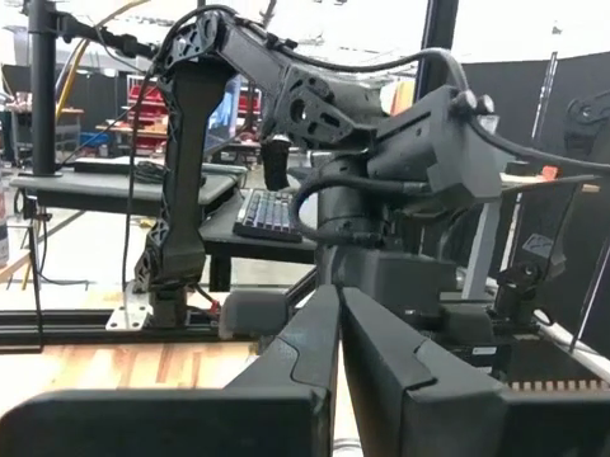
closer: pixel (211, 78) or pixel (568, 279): pixel (211, 78)
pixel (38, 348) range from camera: 55.6 centimeters
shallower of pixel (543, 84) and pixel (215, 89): pixel (215, 89)
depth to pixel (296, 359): 6.6 centimeters
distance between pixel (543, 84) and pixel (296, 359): 315.2 centimeters
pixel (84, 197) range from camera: 93.1 centimeters
